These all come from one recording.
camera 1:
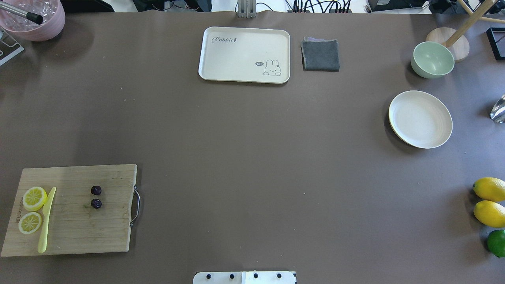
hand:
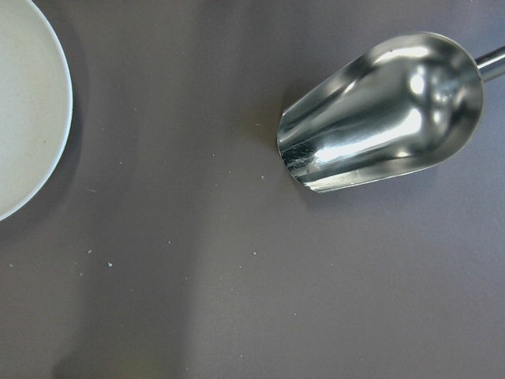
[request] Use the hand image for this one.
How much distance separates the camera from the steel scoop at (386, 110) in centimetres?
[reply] 27.6 cm
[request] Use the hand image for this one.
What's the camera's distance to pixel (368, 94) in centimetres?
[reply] 27.6 cm
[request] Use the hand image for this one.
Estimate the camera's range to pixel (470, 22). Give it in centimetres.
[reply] 29.9 cm
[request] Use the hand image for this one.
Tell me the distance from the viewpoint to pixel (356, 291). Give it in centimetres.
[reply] 30.6 cm
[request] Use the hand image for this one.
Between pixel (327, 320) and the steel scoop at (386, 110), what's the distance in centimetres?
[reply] 17.6 cm
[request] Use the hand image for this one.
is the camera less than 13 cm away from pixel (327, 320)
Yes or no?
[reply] No
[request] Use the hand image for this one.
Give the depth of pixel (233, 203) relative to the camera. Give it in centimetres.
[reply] 29.9 cm
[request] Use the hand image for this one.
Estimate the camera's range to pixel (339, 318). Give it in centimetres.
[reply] 30.7 cm
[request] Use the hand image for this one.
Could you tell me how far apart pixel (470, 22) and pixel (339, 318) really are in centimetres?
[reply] 26.8 cm
